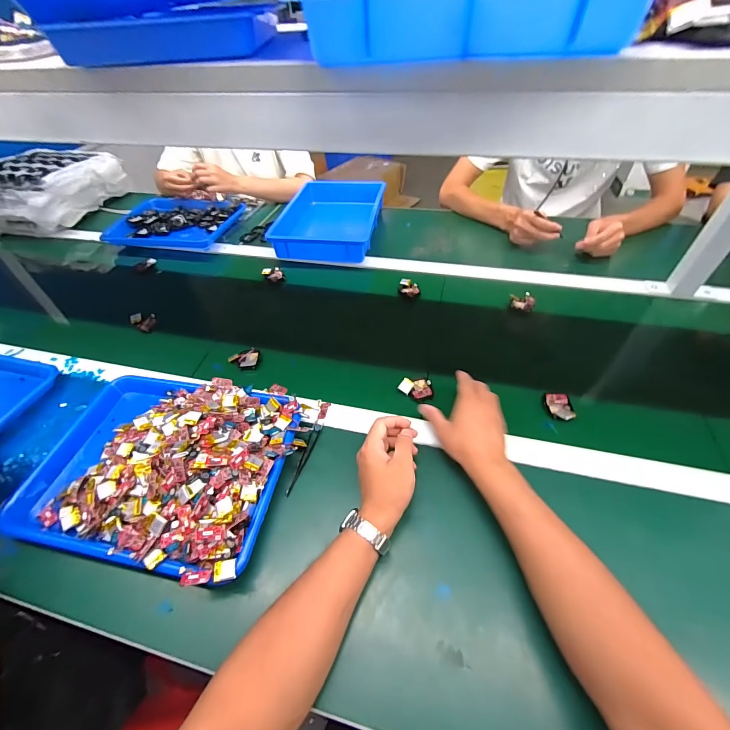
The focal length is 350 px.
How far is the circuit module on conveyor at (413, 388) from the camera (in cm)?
56.6
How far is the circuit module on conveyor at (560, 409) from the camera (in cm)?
52.9
